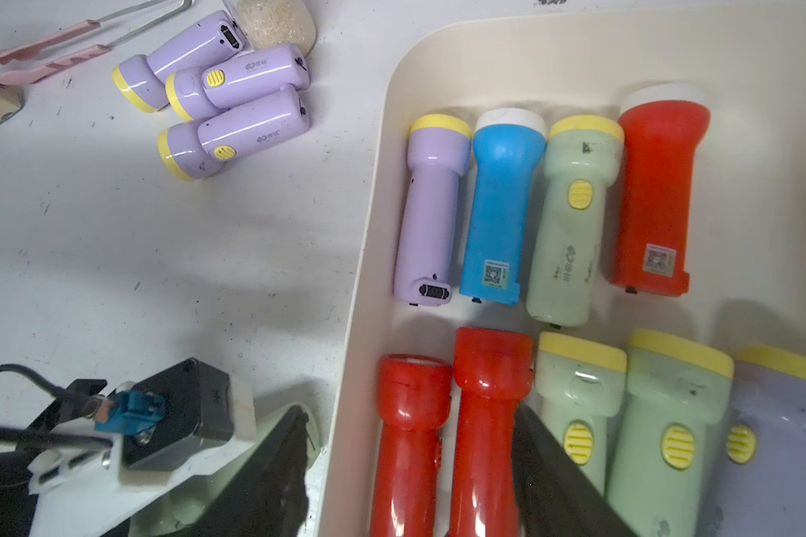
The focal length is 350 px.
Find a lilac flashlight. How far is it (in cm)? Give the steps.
Pixel: (440, 135)
Opposite edges: (421, 304), (443, 114)
Size in the image = sqrt((443 - 421)^2 + (304 - 114)^2) = 191 px
Real size ≈ 11.8 cm
Depth = focal length * real size / size in the image = 350 * 11.8 / 191 = 21.6 cm
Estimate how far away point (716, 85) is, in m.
0.216
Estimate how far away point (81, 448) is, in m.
0.135
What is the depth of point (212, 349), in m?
0.276
